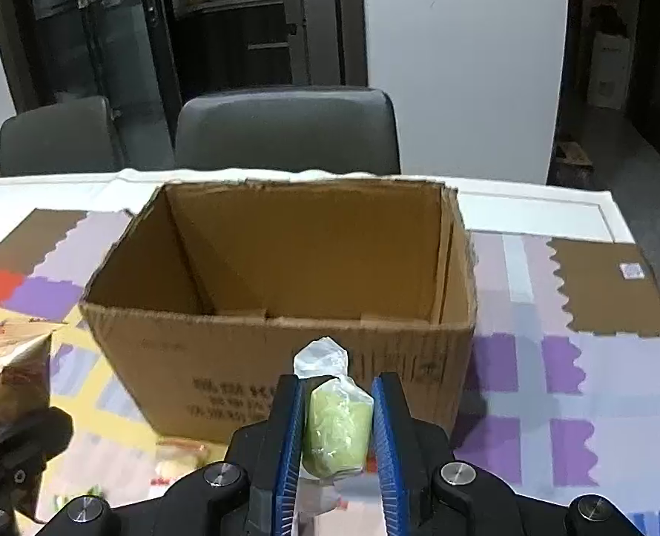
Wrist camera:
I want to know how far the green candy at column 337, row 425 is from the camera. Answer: ~111 mm.
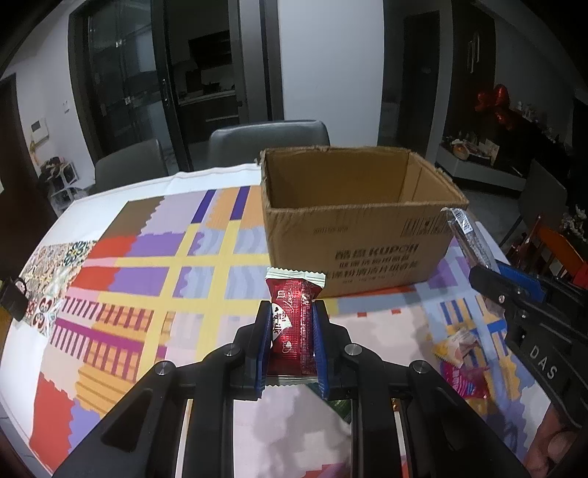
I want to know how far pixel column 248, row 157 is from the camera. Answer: ~635 mm.
